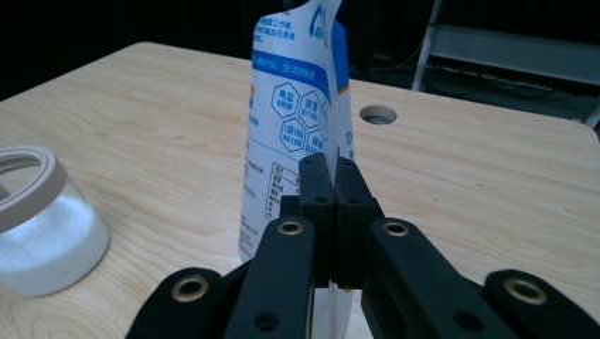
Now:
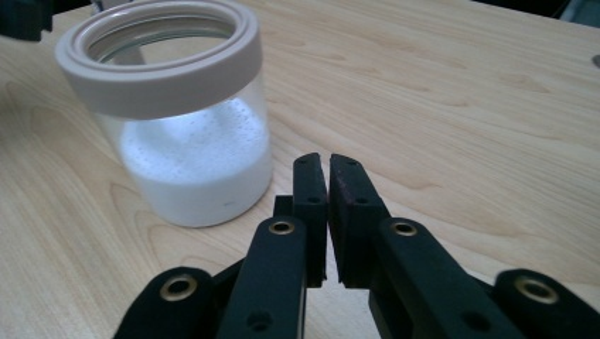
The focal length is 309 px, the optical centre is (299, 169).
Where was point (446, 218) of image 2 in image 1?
[221, 251]
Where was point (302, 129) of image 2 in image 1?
[139, 204]
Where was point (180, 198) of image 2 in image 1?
[23, 279]
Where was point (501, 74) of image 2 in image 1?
hidden
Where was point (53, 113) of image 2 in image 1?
out of view
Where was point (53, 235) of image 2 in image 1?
out of view
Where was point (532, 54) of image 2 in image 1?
hidden
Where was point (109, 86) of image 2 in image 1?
out of view
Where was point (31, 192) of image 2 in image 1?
out of view
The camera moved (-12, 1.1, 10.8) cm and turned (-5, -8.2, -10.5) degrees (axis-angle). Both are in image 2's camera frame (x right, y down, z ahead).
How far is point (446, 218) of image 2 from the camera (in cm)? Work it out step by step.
In image 1: (221, 251)
Lens distortion: small
Without the rotation = (221, 251) rotated by (5, 8.2, 10.5) degrees = (257, 210)
Shift in x = 257 − 446 = -189 px
Pixels from centre = 257 − 299 = -42 px
Depth = (focal length × move right − pixels from centre × move ahead) / shift = (309 × (-12) − (-42) × 10.8) / (-189) = (-3708 − (-453.6)) / (-189) = -3254.4 / (-189) = 17.2 cm
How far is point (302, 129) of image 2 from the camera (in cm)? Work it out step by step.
In image 1: (139, 204)
Lens distortion: small
Without the rotation = (139, 204) rotated by (5, 8.2, 10.5) degrees = (191, 152)
Shift in x = 191 − 302 = -111 px
Pixels from centre = 191 − 299 = -108 px
Depth = (focal length × move right − pixels from centre × move ahead) / shift = (309 × (-12) − (-108) × 10.8) / (-111) = (-3708 − (-1166.4)) / (-111) = -2541.6 / (-111) = 22.9 cm
